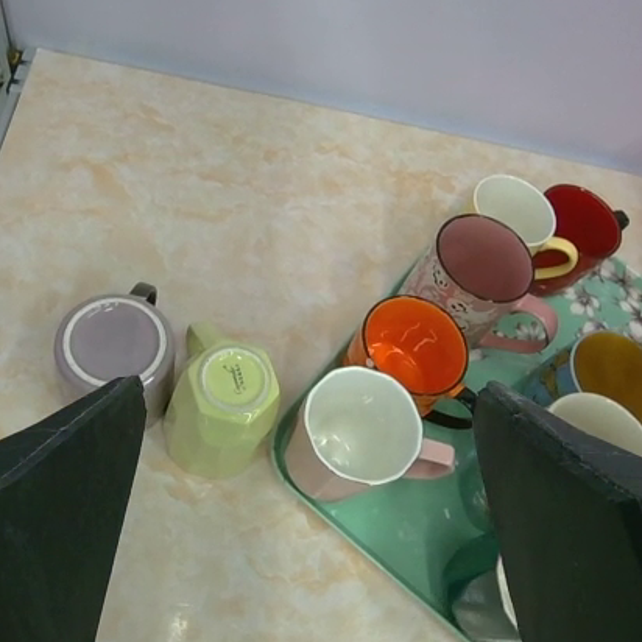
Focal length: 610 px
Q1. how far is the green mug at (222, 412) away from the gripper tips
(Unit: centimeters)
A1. I estimate 25.7 centimeters.

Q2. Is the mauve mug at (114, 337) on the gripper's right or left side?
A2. Left.

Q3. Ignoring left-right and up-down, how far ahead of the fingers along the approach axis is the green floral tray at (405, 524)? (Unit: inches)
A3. I'd say 4.4 inches.

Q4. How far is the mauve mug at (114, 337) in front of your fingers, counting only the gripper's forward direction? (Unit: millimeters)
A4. 184 millimeters along the approach axis.

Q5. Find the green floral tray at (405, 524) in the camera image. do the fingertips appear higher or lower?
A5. In the camera image, the fingertips appear higher than the green floral tray at (405, 524).

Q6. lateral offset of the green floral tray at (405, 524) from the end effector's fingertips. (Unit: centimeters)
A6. Probably 8.5 centimeters right.

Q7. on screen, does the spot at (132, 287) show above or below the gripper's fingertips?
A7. The spot at (132, 287) appears above the gripper's fingertips in the photo.

